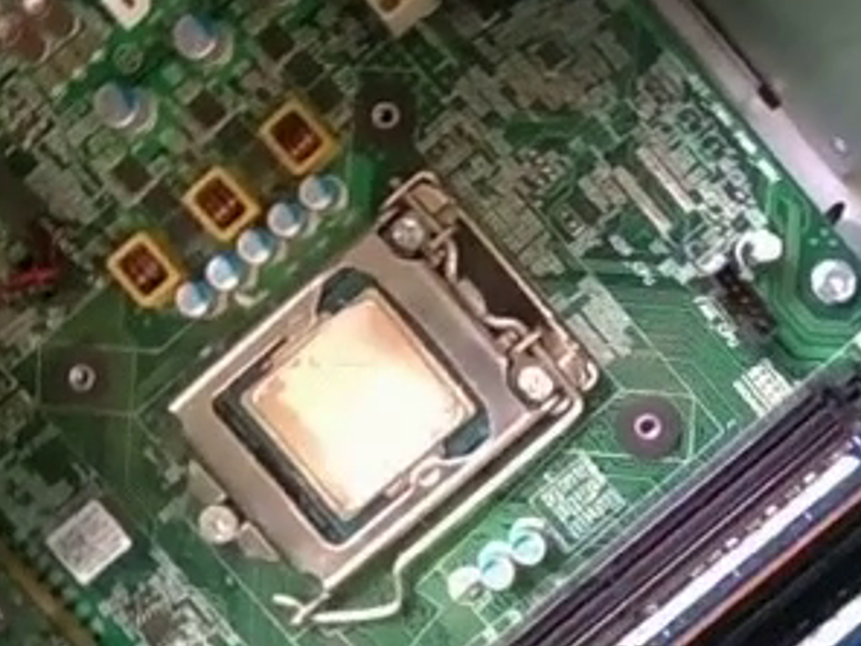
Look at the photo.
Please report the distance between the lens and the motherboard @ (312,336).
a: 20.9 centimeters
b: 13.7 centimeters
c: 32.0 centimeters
a: 20.9 centimeters

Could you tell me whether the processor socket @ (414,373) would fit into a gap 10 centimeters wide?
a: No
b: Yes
b: Yes

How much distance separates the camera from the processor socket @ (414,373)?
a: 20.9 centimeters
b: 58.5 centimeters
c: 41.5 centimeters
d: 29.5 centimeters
a: 20.9 centimeters

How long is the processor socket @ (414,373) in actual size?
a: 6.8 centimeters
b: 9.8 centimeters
a: 6.8 centimeters

